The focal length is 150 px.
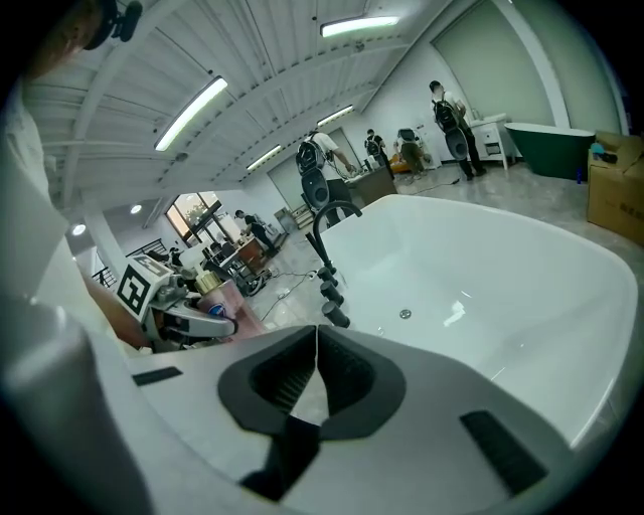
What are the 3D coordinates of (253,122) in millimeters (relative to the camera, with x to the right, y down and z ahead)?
(-1420, -2719, 2417)

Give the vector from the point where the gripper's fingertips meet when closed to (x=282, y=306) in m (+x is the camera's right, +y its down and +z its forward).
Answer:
(-0.472, 0.606, 1.664)

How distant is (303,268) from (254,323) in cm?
216.4

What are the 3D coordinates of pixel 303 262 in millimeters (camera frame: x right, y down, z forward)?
(-311, 163, 2601)

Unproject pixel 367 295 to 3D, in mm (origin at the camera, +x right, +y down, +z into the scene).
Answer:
(341, 314, 1065)

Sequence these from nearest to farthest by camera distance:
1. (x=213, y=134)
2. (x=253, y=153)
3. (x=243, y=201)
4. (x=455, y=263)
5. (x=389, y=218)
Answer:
(x=455, y=263), (x=389, y=218), (x=213, y=134), (x=253, y=153), (x=243, y=201)

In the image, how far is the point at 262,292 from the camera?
8.120 feet

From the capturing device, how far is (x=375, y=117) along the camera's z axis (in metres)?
3.65

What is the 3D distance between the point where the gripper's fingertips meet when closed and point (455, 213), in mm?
826

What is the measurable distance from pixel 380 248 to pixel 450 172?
2.76 meters

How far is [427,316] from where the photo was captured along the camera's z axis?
68.6 centimetres

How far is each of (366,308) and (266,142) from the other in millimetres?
4673

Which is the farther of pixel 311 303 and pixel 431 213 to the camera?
pixel 311 303

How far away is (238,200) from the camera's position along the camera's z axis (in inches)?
170.28

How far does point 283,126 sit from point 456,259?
183.37 inches

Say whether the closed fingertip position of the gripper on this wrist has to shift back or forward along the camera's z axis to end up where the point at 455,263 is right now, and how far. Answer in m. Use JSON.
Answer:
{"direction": "forward", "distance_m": 0.550}

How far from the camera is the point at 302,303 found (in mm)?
1611

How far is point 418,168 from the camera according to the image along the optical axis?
121.27 inches

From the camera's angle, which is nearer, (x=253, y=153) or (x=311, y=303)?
(x=311, y=303)

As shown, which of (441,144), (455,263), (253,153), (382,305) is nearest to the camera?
(455,263)

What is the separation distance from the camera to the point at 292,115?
9.707 ft

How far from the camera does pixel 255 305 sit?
7.151 feet

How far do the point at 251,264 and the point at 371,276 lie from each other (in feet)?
9.97

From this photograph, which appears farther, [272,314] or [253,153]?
[253,153]

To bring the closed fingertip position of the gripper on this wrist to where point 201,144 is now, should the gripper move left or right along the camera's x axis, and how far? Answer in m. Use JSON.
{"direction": "left", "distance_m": 2.135}

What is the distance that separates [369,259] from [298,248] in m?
2.29

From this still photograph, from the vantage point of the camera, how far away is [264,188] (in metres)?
4.42
